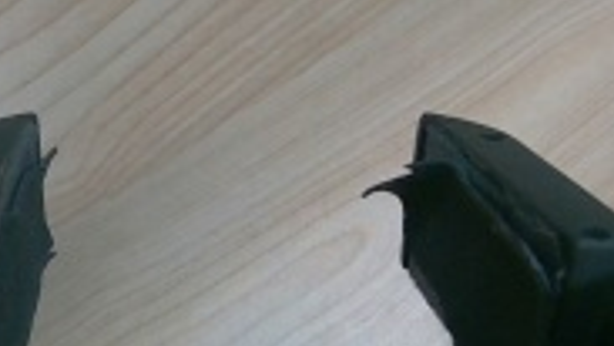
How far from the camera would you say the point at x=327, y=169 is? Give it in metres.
0.21
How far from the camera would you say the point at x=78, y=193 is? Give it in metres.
0.18
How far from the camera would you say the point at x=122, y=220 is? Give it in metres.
0.19
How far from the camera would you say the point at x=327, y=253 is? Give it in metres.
0.20
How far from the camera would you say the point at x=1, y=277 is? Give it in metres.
0.08
